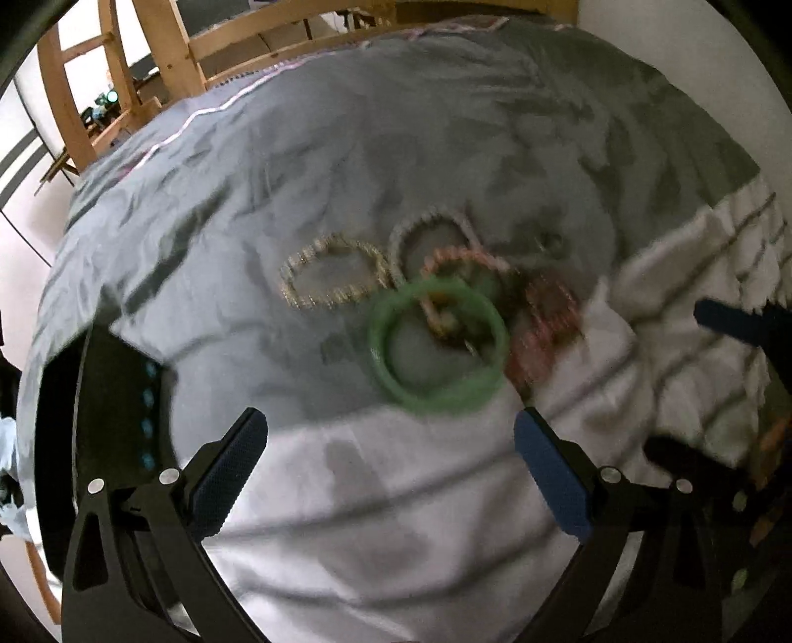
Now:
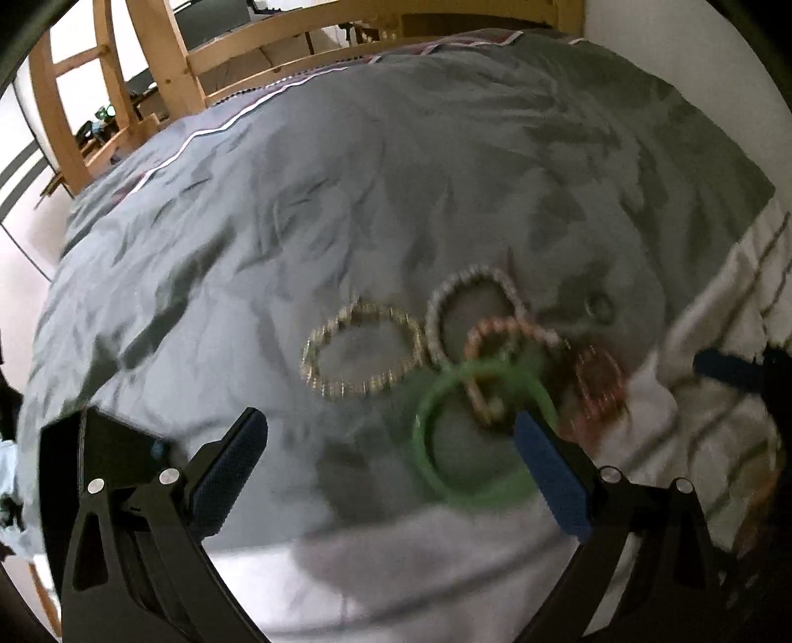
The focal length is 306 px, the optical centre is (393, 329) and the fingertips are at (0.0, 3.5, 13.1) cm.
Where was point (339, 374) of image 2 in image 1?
[311, 290]
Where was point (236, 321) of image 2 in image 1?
[229, 256]
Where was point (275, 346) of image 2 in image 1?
[260, 273]
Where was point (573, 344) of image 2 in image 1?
[524, 272]
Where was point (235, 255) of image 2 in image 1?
[230, 208]
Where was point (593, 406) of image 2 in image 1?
[545, 329]
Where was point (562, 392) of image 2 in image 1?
[513, 315]
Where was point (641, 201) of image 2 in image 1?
[603, 162]
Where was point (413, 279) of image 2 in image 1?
[380, 219]
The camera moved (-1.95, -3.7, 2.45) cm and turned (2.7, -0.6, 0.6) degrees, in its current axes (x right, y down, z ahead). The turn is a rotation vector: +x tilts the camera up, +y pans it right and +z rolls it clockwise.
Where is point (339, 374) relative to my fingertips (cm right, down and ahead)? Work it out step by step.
Same point in image 1: (311, 290)
Lens distortion: small
With the camera's turn undone = (311, 290) rotated by (-2.7, 0.6, -0.6) degrees = (314, 305)
Disparity in y = 305 - 374 = -69 px
Pixels from centre = 305 - 329 = -24 px
Depth = (focal length × move down - pixels from centre × move ahead) / disparity = (306 × (-3.7) - (-24) × 2.45) / (-69) = (-1132.2 - (-58.8)) / (-69) = -1073.4 / (-69) = 15.6 cm
Right of the camera = (x - centre x) × depth / focal length = (339 - 393) × 15.6 / 306 = -2.8 cm
Down from the camera = (y - centre y) × depth / focal length = (374 - 329) × 15.6 / 306 = 2.3 cm
From the fingertips = (right, down, depth) - fingertips = (-2.8, 2.3, 15.6) - (0.0, 3.5, 13.1) = (-2.8, -1.2, 2.5) cm
Between the fingers? no
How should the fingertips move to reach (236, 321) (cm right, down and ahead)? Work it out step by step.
Same point in image 1: (229, 256)
Lens distortion: too large to triangulate
Depth by eye ≈ 17.4 cm
Right of the camera ≈ -9.8 cm
Down from the camera ≈ -0.5 cm
From the fingertips = (right, down, depth) - fingertips = (-9.8, -0.5, 17.4) - (0.0, 3.5, 13.1) = (-9.8, -4.0, 4.3) cm
Between the fingers? no
